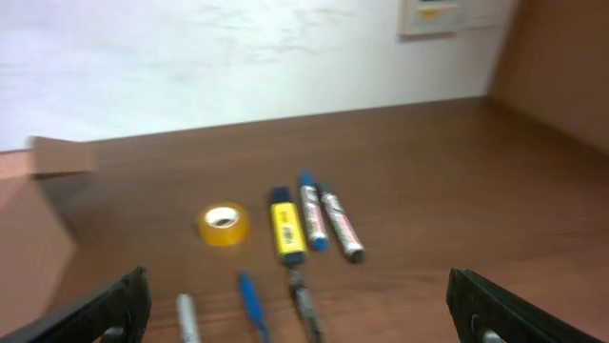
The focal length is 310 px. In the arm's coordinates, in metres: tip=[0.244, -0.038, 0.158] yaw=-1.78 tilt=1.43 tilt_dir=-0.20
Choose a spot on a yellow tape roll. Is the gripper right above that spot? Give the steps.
Yellow tape roll: pixel (223, 218)
Where the gripper would land: below the image
Gap right in the image ≈ -0.101 m
Gap up in the image ≈ 0.210 m
Image right, in the arm's axes = (cos(yaw), sin(yaw)) = (cos(-1.78), sin(-1.78)) = (-0.208, -0.978)
Image up, in the arm's axes = (-sin(yaw), cos(yaw)) = (0.978, -0.208)
Move = gap right · image right + gap up · image up = -0.101 · (-0.208, -0.978) + 0.210 · (0.978, -0.208) = (0.226, 0.055) m
Target = tip + move = (0.244, -0.038) + (0.226, 0.055) = (0.470, 0.017) m
Distance to move = √(0.226² + 0.055²) = 0.233 m
Lined up (within 0.02 m)? 0.233 ≥ 0.02, so no
